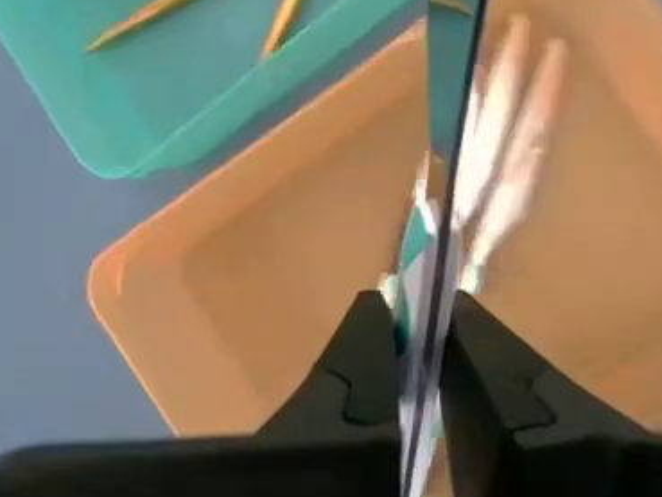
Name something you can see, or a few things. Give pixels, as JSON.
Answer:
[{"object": "slim all-silver utensil", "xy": [452, 122]}]

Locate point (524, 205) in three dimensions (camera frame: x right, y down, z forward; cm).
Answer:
(9.6, -2.1, 28.4)

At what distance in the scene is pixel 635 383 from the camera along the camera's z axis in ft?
0.903

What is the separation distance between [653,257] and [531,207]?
0.062m

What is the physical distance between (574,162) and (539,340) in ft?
0.293

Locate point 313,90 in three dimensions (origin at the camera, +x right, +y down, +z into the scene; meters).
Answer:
(-0.009, -0.081, 0.300)

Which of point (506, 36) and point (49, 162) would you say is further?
point (49, 162)

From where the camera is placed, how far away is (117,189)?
0.331 meters

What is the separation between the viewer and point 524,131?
279 millimetres

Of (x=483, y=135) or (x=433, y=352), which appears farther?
(x=483, y=135)

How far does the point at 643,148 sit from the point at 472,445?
0.247 meters

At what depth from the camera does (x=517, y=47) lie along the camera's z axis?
27.1 centimetres

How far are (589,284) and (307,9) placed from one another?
0.197m

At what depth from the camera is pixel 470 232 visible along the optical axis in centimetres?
29.0

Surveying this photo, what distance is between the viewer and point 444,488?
281 mm

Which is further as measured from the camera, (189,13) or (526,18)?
(189,13)

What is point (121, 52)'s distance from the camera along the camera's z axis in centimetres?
32.0

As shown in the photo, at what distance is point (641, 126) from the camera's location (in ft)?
0.877
